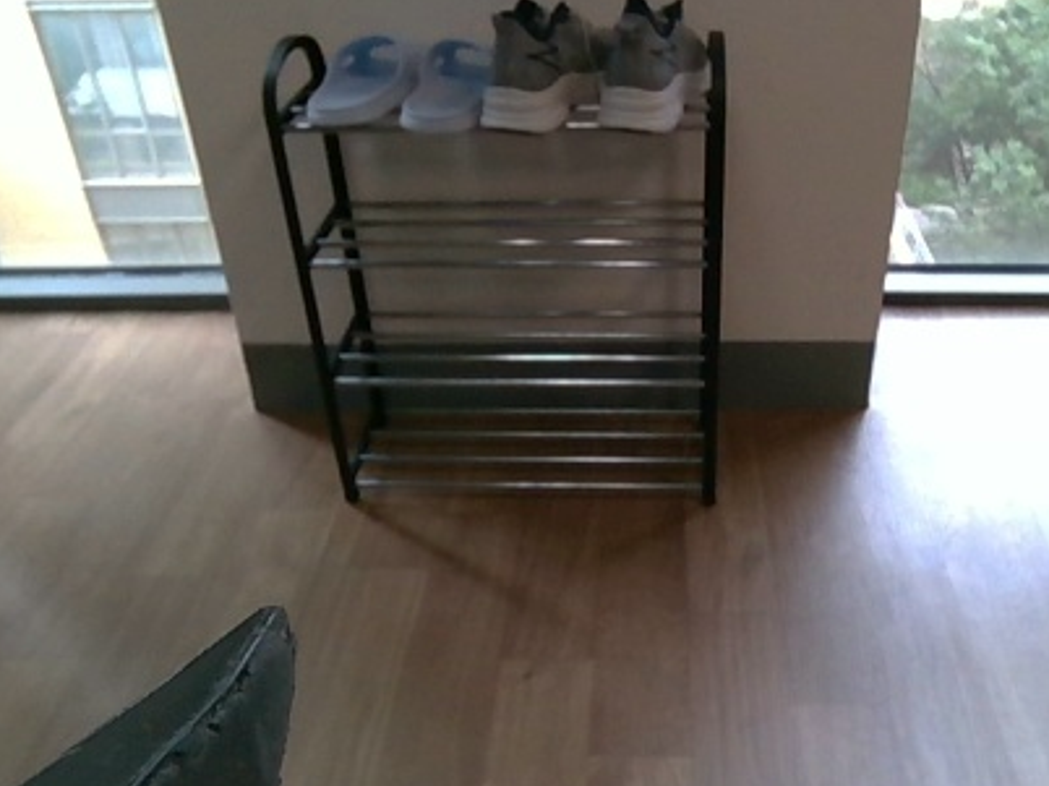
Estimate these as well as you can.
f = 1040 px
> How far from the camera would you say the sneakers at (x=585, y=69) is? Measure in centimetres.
116.5
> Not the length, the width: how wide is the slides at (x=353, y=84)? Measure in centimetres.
10.1
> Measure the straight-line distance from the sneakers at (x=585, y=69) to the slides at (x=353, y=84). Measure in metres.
0.263
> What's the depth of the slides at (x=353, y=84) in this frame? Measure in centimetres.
116.9
